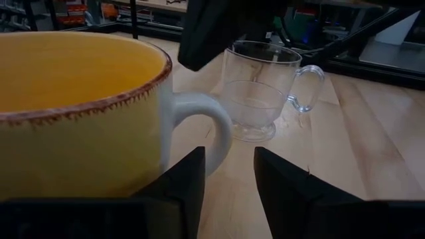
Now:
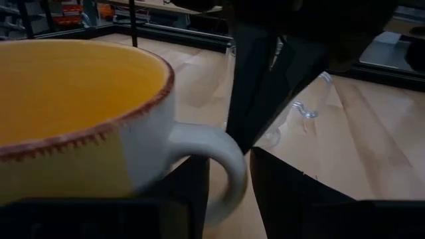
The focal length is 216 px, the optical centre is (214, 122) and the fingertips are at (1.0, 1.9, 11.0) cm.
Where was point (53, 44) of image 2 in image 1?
[53, 36]
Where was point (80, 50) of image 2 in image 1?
[80, 41]
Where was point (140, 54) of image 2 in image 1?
[138, 45]
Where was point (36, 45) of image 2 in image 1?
[37, 36]
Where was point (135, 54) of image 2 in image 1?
[134, 44]
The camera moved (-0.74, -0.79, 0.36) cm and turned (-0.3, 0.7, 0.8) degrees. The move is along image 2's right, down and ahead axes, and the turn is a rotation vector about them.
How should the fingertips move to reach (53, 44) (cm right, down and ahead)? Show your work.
In image 1: (53, 36)
Lens distortion: small
With the camera's turn undone = (53, 36) rotated by (0.3, -0.7, -0.8) degrees = (47, 36)
Parallax in y = 36 - 44 = -8 px, too small to triangulate
Depth by eye ≈ 10.4 cm
Right of the camera ≈ -7.9 cm
Down from the camera ≈ -3.8 cm
From the fingertips = (right, down, depth) - fingertips = (-7.9, -3.8, 10.4) - (1.0, 1.9, 11.0) = (-8.9, -5.7, -0.6) cm
Would closing now pinch that exact spot? no
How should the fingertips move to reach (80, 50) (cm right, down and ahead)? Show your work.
In image 1: (80, 41)
Lens distortion: small
With the camera's turn undone = (80, 41) rotated by (0.3, -0.7, -0.8) degrees = (75, 41)
Parallax in y = 41 - 50 = -9 px, too small to triangulate
Depth by eye ≈ 10.7 cm
Right of the camera = (x - centre x) * depth / focal length = (80 - 214) * 10.7 / 216 = -6.6 cm
Down from the camera = (y - centre y) * depth / focal length = (50 - 122) * 10.7 / 216 = -3.6 cm
From the fingertips = (right, down, depth) - fingertips = (-6.6, -3.6, 10.7) - (1.0, 1.9, 11.0) = (-7.6, -5.5, -0.3) cm
Would closing now pinch that exact spot? no
